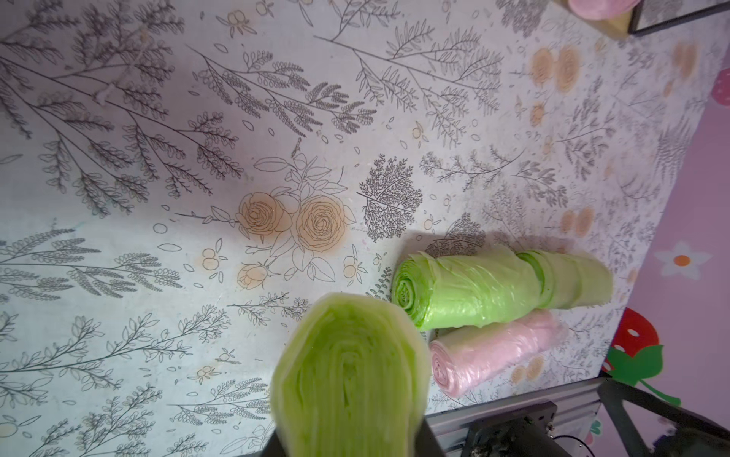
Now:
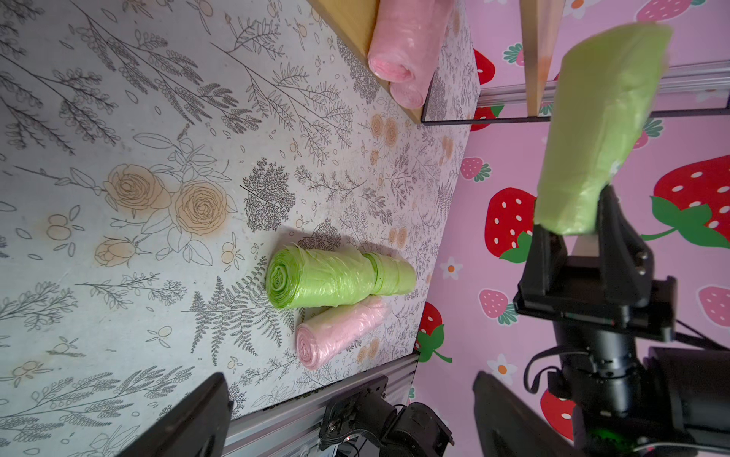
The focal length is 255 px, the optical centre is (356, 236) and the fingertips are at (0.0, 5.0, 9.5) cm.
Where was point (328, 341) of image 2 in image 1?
[470, 368]
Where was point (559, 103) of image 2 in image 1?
out of view
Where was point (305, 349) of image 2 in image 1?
[440, 371]
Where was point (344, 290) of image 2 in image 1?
[491, 309]
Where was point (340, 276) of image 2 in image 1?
[486, 293]
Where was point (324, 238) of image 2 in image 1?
[462, 238]
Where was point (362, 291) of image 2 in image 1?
[519, 308]
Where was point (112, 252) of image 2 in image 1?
[250, 276]
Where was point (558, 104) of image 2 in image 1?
out of view
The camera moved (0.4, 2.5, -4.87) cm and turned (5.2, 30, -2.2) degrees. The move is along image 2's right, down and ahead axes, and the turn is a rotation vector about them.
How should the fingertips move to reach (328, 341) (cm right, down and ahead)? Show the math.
Same point in image 1: (470, 368)
Lens distortion: small
Without the rotation = (470, 368) rotated by (-5.2, -30, 2.2) degrees = (326, 388)
Parallax in y = 388 - 341 = 47 px
Pixels from centre = 388 - 236 = 152 px
Depth = (focal length * move down - pixels from centre * move ahead) / parallax = (255 * 2.5 - 152 * (-4.87)) / 47 = (637.5 - (-740.24)) / 47 = 1377.74 / 47 = 29.3 cm
Right of the camera ~ -3.1 cm
Down from the camera ~ 11.2 cm
From the fingertips = (right, down, depth) - fingertips = (-3.1, 11.2, 29.3) - (0.0, 5.0, 9.5) = (-3.1, 6.2, 19.8) cm
Between the fingers? no
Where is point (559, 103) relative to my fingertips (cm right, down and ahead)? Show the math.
Same point in image 1: out of view, so can't triangulate
Estimated depth ~ 18.9 cm
Right of the camera ~ 15.1 cm
Down from the camera ~ -9.3 cm
From the fingertips = (right, down, depth) - fingertips = (15.1, -9.3, 18.9) - (0.0, 5.0, 9.5) = (15.1, -14.3, 9.4) cm
Between the fingers? no
